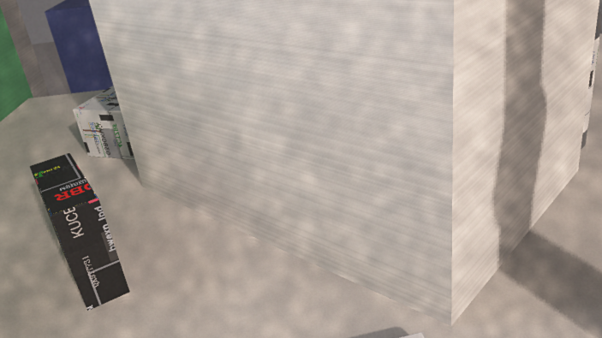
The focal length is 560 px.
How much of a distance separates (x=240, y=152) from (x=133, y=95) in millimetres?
121

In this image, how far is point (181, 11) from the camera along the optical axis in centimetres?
35.3

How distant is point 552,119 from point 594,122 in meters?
0.174

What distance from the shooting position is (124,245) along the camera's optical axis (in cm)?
42.3

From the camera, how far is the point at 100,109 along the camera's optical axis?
0.538 meters

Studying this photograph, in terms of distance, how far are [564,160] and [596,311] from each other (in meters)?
0.128

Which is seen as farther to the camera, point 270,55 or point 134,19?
point 134,19

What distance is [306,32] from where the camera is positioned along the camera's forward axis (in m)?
0.291

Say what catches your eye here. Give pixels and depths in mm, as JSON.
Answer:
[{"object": "box", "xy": [80, 230], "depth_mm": 338}]

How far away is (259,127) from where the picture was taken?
0.351 meters

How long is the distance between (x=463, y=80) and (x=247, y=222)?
0.208 meters

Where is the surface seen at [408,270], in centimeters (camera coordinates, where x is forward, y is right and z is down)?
(31.9, 6.0, 5.7)

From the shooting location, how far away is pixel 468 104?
265 millimetres

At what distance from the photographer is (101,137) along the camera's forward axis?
1.814 feet

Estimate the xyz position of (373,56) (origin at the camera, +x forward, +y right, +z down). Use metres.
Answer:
(0.270, 0.035, -0.054)

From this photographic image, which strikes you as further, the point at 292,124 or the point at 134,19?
the point at 134,19

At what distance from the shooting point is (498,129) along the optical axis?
300 mm
